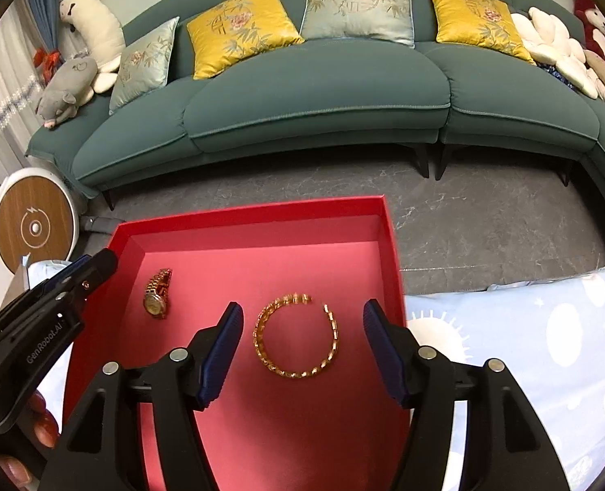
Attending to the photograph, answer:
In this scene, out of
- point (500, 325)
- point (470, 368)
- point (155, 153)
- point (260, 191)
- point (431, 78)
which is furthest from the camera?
point (260, 191)

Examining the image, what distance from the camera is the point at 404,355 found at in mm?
76

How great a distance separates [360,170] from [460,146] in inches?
13.87

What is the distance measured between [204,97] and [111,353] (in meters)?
0.669

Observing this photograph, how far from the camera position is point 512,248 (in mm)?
538

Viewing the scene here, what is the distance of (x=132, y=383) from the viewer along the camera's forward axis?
62 millimetres

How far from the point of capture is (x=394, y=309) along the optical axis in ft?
0.424

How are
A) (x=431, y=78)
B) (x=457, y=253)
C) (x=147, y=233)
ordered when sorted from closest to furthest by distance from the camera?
1. (x=147, y=233)
2. (x=431, y=78)
3. (x=457, y=253)

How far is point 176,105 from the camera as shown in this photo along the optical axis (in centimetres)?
60.1

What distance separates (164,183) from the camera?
1033mm

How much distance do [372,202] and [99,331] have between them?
0.823 feet

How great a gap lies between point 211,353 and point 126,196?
137.0 cm

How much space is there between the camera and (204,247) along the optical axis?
0.214m

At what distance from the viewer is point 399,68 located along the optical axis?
0.464m

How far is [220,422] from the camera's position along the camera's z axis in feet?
0.438

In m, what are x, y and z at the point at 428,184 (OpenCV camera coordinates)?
(0.409, -0.197, 0.725)

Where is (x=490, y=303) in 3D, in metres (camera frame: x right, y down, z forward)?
(0.137, 0.043, 0.141)

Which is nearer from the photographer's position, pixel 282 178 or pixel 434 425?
pixel 434 425

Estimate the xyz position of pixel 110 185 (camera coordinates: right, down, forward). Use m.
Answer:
(-0.814, -0.249, 0.806)

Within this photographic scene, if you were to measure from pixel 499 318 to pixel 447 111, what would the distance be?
55.3 cm

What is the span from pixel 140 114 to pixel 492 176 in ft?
4.139

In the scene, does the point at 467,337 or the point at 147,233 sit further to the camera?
the point at 147,233

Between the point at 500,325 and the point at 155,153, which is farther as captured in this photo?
the point at 155,153
